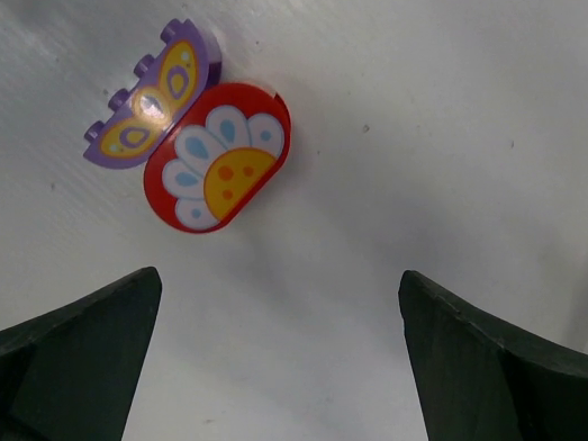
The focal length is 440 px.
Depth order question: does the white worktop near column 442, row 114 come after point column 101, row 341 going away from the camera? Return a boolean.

True

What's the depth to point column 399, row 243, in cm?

20.8 cm.

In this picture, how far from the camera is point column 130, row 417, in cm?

24.4 cm.

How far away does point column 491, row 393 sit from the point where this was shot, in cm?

7.8 cm.

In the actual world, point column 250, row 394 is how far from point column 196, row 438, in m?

0.045 m.

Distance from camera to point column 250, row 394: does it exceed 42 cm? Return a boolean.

False

